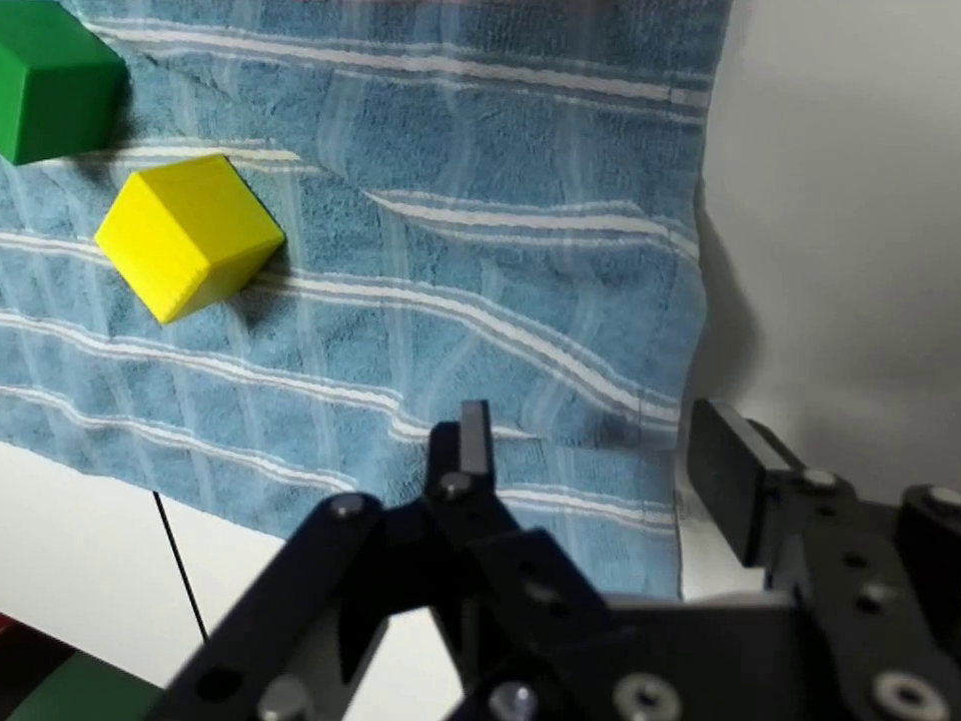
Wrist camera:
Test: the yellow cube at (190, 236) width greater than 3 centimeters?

Yes

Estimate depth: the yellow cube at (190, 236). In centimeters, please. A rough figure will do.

~28 centimeters

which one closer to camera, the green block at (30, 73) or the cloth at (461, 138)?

The cloth

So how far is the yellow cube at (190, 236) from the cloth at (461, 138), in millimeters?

~118 millimeters

